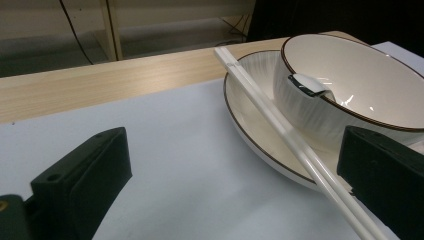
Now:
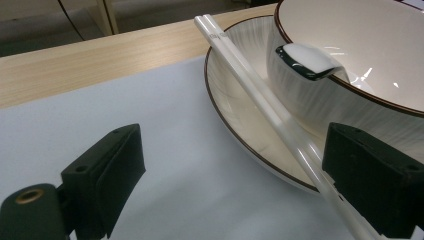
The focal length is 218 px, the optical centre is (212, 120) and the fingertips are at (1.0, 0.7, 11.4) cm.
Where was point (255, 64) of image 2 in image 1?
[260, 88]
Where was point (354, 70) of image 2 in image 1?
[340, 96]
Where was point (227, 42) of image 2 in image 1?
[241, 69]
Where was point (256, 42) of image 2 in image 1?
[261, 71]
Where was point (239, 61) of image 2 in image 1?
[251, 84]
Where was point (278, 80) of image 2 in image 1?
[283, 100]
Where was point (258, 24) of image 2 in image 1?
[263, 57]
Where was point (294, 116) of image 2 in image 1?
[295, 128]
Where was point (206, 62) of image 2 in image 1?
[225, 84]
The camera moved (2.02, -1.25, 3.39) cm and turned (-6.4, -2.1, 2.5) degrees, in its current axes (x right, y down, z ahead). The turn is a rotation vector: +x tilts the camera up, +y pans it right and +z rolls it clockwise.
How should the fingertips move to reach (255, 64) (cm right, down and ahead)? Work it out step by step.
Same point in image 1: (260, 88)
Lens distortion: small
With the camera's turn undone = (260, 88) rotated by (6.4, 2.1, -2.5) degrees = (268, 60)
Parallax in x = 268 - 255 = 13 px
Pixels from centre = 268 - 212 = 56 px
Depth = (focal length × move right - pixels from centre × move ahead) / parallax = (218 × 2.02 - 56 × 3.39) / 13 = (440.36 - 189.84) / 13 = 250.52 / 13 = 19.3 cm
Right of the camera = (x - centre x) × depth / focal length = (255 - 212) × 19.3 / 218 = 3.8 cm
Down from the camera = (y - centre y) × depth / focal length = (64 - 120) × 19.3 / 218 = -5.0 cm
From the fingertips = (right, down, depth) - fingertips = (3.8, -5.0, 19.3) - (1.0, 0.7, 11.4) = (2.8, -5.7, 7.9) cm
If I closed now, would that point be between the fingertips? no
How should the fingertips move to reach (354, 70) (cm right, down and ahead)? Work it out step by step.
Same point in image 1: (340, 96)
Lens distortion: small
With the camera's turn undone = (340, 96) rotated by (6.4, 2.1, -2.5) degrees = (352, 64)
Parallax in y = 64 - 70 = -6 px, too small to triangulate
Depth by eye ≈ 15.6 cm
Right of the camera = (x - centre x) × depth / focal length = (354 - 212) × 15.6 / 218 = 10.2 cm
Down from the camera = (y - centre y) × depth / focal length = (70 - 120) × 15.6 / 218 = -3.6 cm
From the fingertips = (right, down, depth) - fingertips = (10.2, -3.6, 15.6) - (1.0, 0.7, 11.4) = (9.2, -4.3, 4.2) cm
If I closed now, would that point be between the fingertips? no
